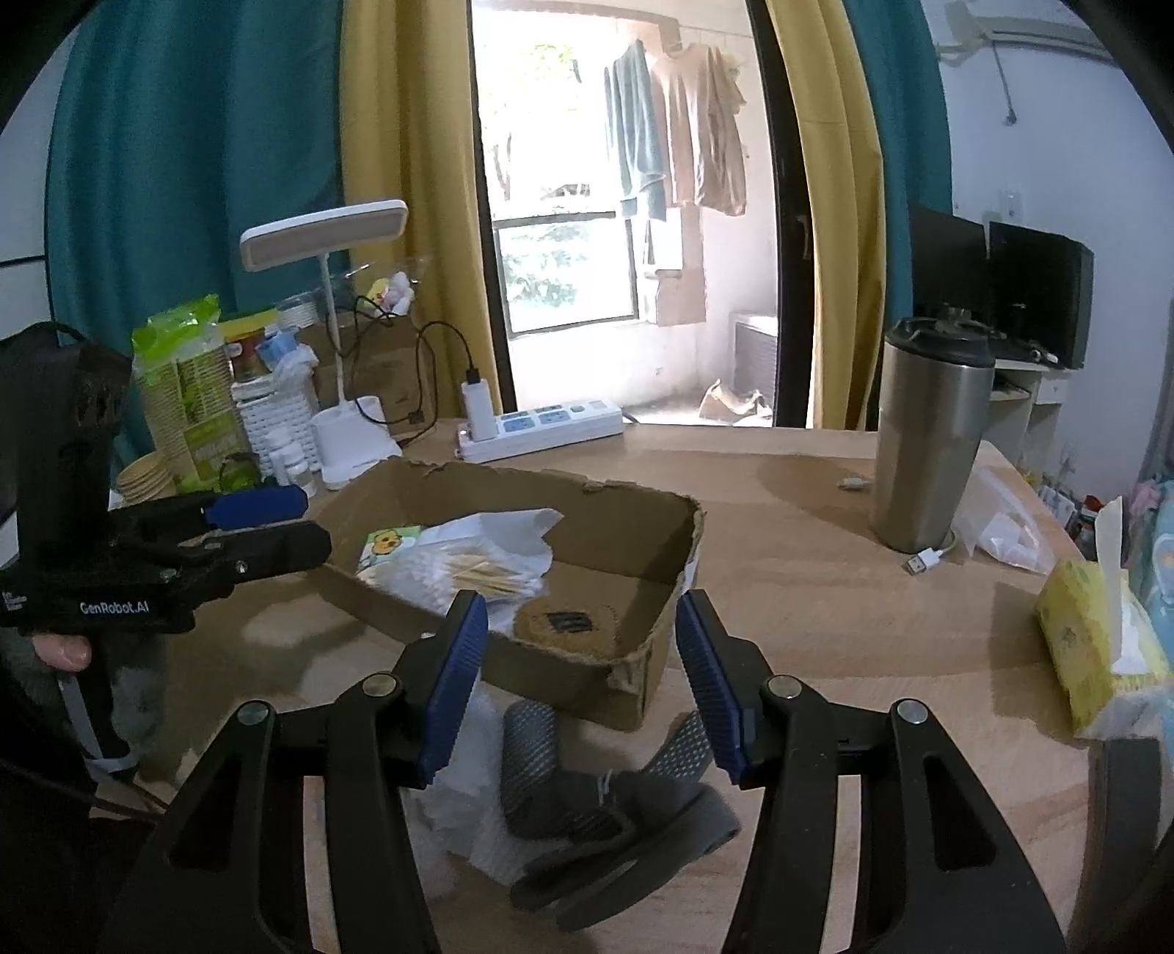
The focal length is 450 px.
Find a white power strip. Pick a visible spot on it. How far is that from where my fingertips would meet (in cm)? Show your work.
Where the fingertips would meet: at (583, 604), depth ≈ 12.9 cm
White power strip: at (523, 432), depth ≈ 49.4 cm
Forward = object depth - fingertip depth = 49.4 - 12.9 = 36.5 cm
Right of the fingertips ≈ -6.3 cm
Down from the fingertips ≈ -8.9 cm
Straight-line distance = √(forward² + right² + down²) = √(36.5² + (-6.3)² + (-8.9)²) = 38.1 cm
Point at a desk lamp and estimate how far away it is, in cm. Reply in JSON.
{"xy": [348, 435], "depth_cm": 49.2}
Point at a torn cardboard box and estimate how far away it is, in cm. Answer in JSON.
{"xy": [621, 541], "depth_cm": 29.4}
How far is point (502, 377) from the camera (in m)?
0.851
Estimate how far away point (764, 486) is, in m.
0.391
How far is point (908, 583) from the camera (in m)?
0.251
